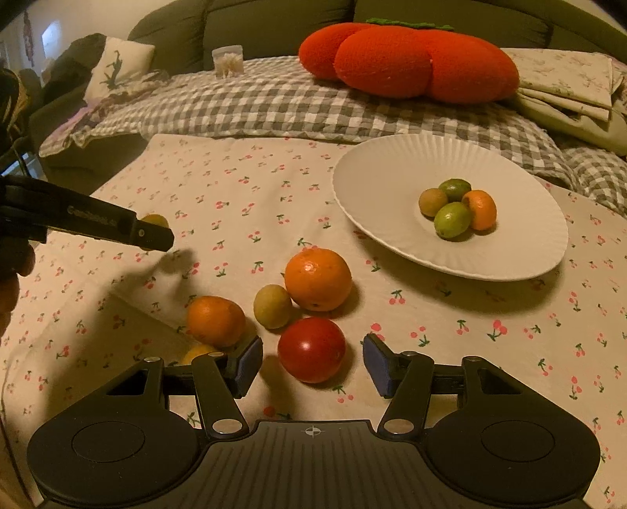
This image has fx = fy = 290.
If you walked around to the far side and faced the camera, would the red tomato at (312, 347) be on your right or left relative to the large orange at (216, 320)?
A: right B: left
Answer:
B
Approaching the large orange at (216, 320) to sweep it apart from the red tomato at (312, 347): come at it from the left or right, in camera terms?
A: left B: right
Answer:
B
